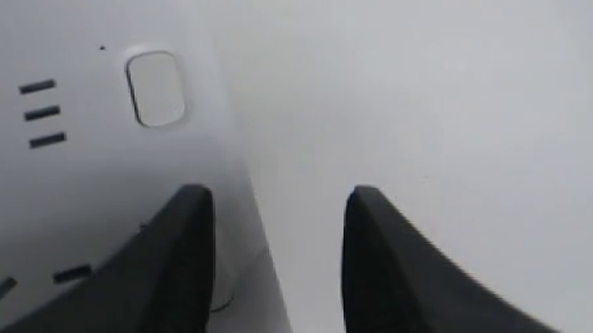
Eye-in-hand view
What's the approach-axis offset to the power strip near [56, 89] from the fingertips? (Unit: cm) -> 2.7
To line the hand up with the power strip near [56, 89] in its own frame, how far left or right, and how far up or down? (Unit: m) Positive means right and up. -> [-0.047, 0.026]
